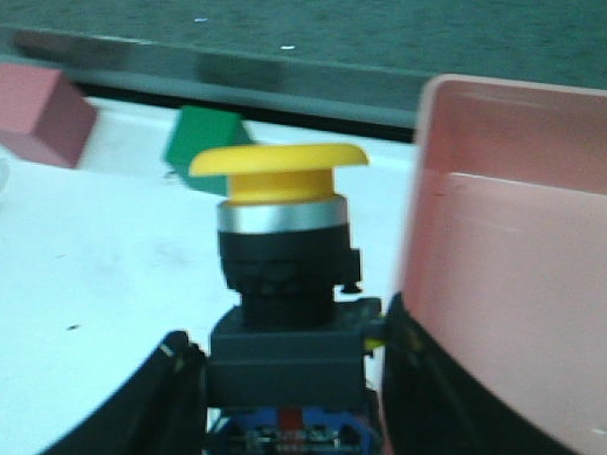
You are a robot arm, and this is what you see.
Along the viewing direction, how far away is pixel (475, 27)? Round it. Pixel (475, 27) sits about 35 cm away.
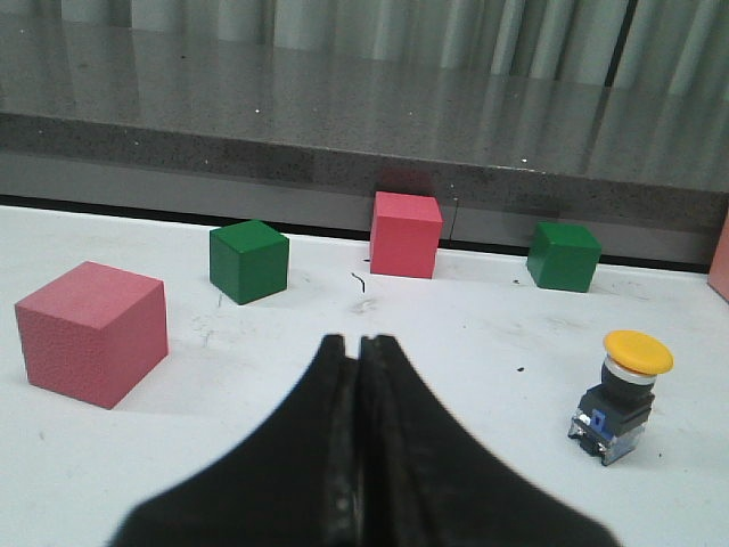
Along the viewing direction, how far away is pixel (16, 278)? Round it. Pixel (16, 278) sits about 46 cm away.
